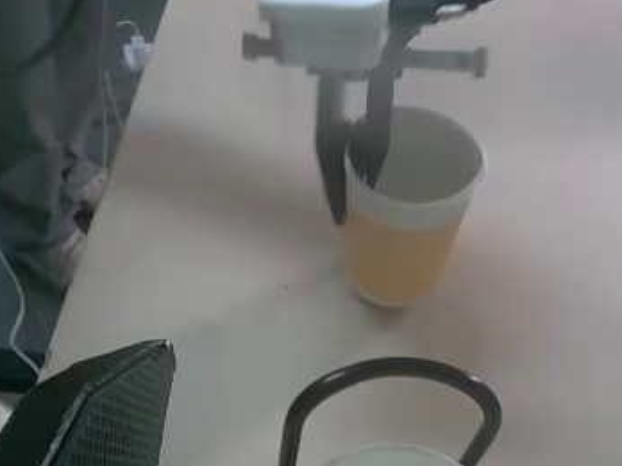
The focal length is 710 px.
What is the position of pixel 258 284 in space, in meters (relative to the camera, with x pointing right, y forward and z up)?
(-0.029, 0.391, -0.029)

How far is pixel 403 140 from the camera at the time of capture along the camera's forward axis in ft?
1.225

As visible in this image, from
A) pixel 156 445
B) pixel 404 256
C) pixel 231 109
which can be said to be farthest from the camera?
pixel 231 109

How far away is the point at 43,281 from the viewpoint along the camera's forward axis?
1184 mm

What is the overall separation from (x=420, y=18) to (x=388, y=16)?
0.020 meters

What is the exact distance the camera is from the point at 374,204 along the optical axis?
0.341m

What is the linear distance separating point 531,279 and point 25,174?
0.834 meters

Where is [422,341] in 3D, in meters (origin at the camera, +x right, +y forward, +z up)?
(0.061, 0.376, -0.059)

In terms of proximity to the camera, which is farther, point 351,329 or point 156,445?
point 351,329

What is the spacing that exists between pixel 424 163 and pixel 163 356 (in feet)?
0.970

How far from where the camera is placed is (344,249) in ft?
1.311

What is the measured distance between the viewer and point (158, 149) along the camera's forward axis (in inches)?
17.98

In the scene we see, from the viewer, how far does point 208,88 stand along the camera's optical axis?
50.8 centimetres

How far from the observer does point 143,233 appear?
407mm

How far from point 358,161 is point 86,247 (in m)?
0.159

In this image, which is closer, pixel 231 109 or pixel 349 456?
pixel 349 456

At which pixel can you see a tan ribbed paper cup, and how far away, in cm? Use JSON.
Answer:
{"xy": [408, 234], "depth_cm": 34.7}

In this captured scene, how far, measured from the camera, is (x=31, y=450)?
0.221ft
